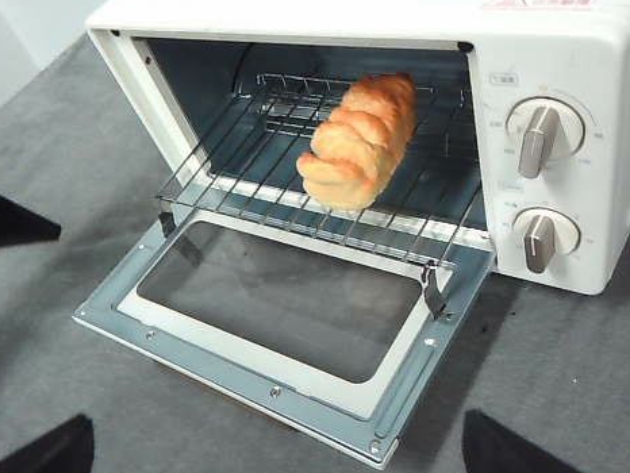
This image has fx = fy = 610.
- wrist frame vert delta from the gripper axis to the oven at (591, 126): up: 4 cm
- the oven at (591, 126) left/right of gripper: right
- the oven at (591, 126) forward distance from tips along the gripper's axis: 19 cm
